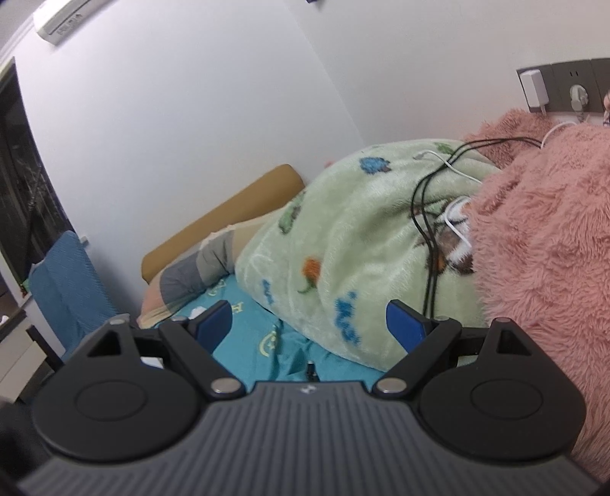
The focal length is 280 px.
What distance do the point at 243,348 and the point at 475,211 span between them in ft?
1.50

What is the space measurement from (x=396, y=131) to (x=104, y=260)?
147.3cm

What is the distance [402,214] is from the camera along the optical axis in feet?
1.15

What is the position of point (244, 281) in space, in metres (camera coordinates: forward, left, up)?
(0.578, 0.137, -0.095)

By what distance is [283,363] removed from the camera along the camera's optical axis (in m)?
0.42

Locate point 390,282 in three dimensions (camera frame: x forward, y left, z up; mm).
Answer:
(292, -86, -49)

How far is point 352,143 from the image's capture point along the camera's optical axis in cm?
125.7

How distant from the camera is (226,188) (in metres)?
1.21

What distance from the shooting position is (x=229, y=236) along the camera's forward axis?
880mm

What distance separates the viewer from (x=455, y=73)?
0.50m

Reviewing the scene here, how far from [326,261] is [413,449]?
334mm

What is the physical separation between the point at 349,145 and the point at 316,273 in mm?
1002

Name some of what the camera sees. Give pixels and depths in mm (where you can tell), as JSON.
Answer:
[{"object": "green blanket", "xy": [355, 244], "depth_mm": 356}, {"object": "black cables", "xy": [423, 229]}]

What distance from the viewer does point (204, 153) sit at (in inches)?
45.57

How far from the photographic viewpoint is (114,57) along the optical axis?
0.93 meters

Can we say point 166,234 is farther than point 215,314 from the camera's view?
Yes

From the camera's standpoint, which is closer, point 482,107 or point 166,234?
point 482,107

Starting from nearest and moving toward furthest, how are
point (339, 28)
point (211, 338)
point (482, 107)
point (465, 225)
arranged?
point (211, 338) → point (465, 225) → point (482, 107) → point (339, 28)
